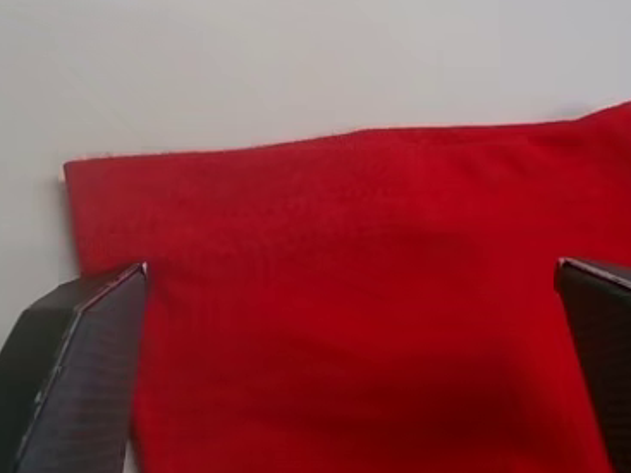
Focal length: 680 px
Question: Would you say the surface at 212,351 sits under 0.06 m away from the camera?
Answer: No.

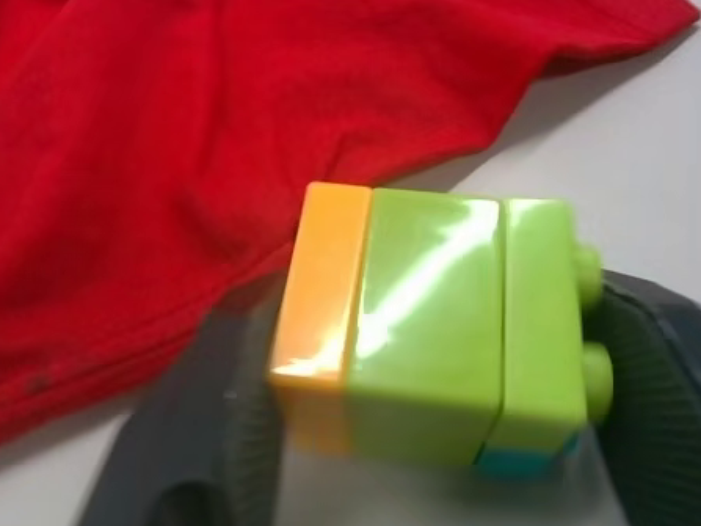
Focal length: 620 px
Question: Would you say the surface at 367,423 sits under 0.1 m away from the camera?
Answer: Yes.

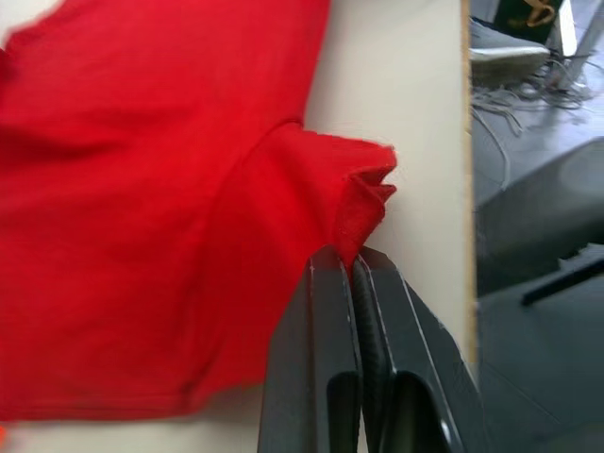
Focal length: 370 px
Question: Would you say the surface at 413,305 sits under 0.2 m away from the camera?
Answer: Yes.

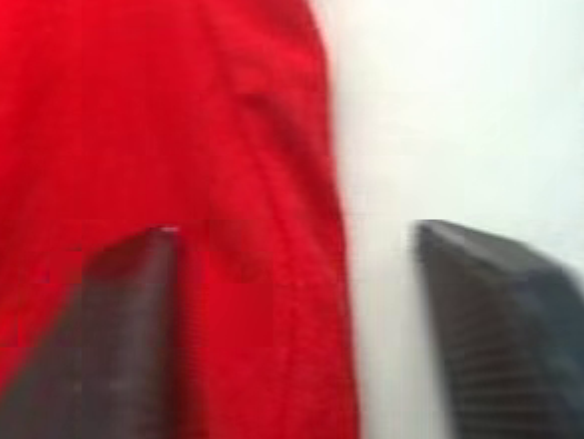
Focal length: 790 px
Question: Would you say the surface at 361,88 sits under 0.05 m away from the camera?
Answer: No.

